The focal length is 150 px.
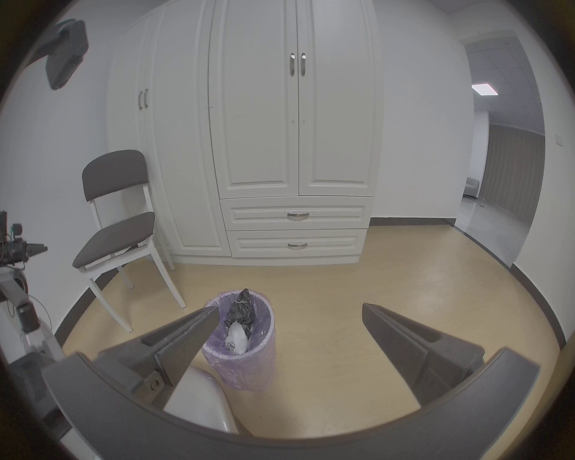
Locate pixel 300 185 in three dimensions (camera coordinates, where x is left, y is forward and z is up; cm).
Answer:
(-6.3, 71.7, 21.3)

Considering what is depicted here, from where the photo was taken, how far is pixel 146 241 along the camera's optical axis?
469mm

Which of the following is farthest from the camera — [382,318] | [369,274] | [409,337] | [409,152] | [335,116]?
[409,152]

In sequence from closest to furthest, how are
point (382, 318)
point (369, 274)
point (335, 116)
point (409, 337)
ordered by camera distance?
point (409, 337)
point (382, 318)
point (335, 116)
point (369, 274)

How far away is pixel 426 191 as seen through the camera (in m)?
1.224

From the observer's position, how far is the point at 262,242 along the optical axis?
86.7cm

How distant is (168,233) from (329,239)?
0.995 meters

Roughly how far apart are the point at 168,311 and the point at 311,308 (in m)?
0.732

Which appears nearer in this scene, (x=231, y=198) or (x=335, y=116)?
(x=335, y=116)

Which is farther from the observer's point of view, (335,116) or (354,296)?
(354,296)

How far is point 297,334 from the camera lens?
0.574m

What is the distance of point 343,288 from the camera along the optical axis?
78.5 centimetres

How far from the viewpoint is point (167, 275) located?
565 mm

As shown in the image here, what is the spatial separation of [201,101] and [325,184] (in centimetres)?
70.0

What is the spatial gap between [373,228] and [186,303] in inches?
62.21

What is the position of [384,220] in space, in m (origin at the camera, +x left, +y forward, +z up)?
(-0.971, 1.394, 0.097)

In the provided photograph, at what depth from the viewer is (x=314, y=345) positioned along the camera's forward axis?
525 millimetres

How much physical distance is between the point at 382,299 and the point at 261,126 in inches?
39.94

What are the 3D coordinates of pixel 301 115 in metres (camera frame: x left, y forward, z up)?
(-0.059, 0.567, 0.489)

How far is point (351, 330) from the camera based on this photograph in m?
0.569

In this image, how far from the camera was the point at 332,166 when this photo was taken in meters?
0.673

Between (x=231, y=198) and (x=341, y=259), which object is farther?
(x=341, y=259)

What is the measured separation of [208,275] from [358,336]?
2.881 feet
